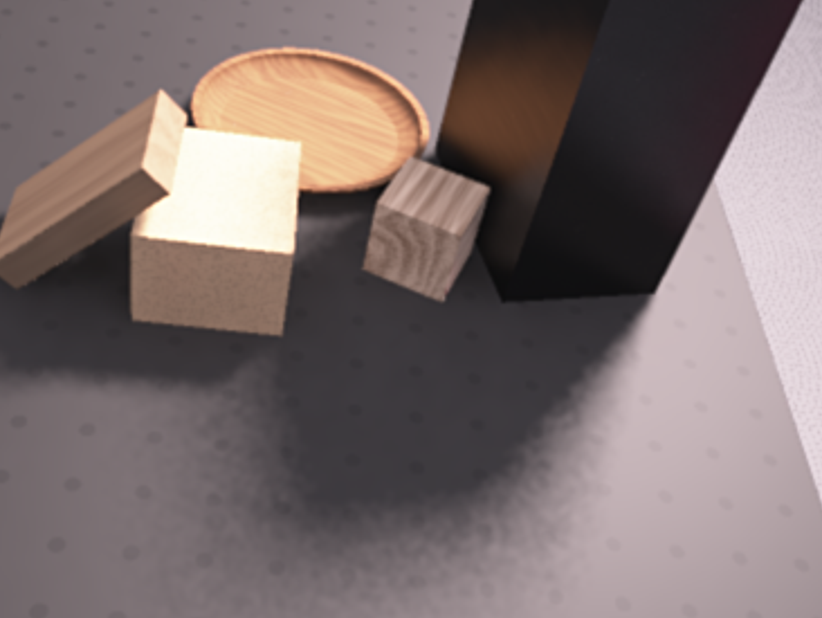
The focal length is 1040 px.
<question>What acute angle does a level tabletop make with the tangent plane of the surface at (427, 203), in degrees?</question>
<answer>0 deg.</answer>
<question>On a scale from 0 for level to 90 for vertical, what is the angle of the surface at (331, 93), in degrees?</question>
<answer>1 deg.</answer>
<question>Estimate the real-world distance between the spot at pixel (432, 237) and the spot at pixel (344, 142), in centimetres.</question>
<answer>12.0 centimeters.</answer>
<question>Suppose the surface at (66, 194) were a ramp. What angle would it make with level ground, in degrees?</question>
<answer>44 deg.</answer>
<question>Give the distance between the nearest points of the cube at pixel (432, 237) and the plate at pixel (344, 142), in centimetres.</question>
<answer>1.7 centimeters.</answer>
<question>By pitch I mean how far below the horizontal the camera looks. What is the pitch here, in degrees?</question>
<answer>44 deg.</answer>
